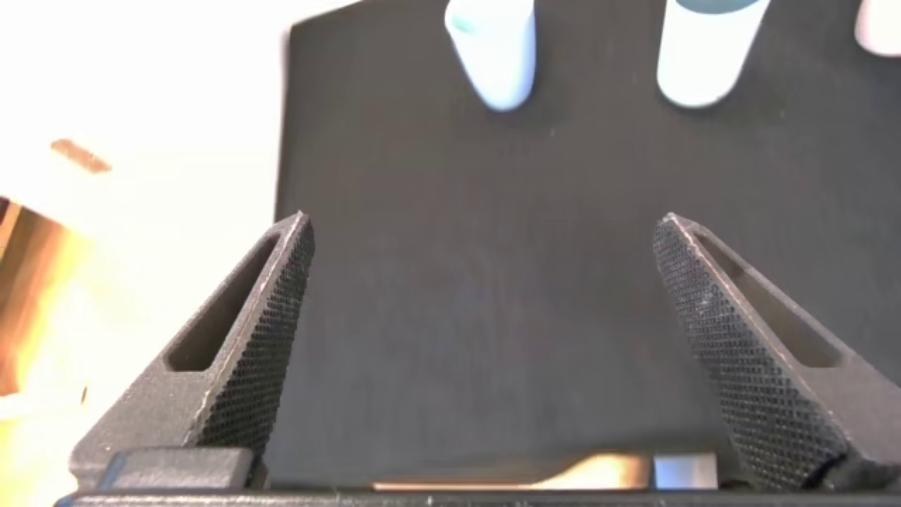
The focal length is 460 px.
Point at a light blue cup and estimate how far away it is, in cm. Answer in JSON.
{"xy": [496, 57], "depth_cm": 40.0}
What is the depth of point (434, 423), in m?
0.349
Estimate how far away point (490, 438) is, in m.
0.334
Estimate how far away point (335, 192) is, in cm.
48.8
